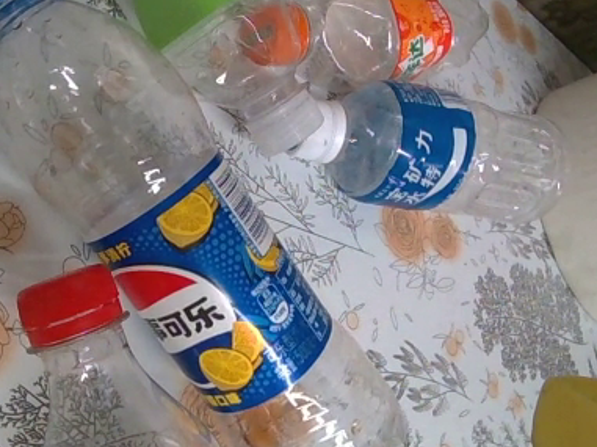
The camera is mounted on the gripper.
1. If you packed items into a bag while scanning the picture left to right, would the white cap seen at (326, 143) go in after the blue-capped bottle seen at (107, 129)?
yes
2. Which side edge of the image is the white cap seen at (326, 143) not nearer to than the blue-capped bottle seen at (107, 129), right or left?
left
